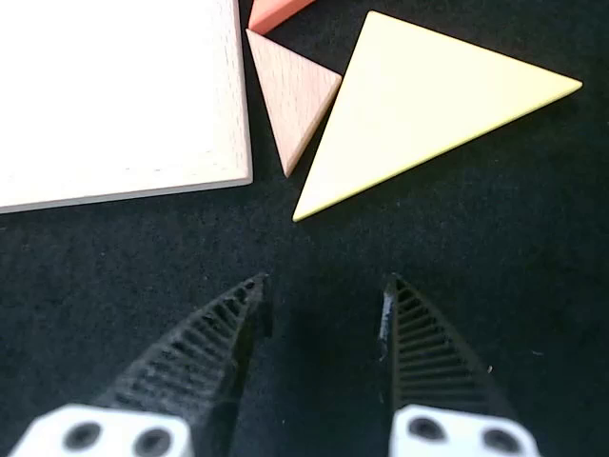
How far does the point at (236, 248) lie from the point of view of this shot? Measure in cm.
roughly 13cm
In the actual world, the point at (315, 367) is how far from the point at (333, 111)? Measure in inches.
roughly 3in
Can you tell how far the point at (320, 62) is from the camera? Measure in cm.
roughly 14cm
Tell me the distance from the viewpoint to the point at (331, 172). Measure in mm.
roughly 129mm
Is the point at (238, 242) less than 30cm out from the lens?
yep
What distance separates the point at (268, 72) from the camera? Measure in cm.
roughly 14cm
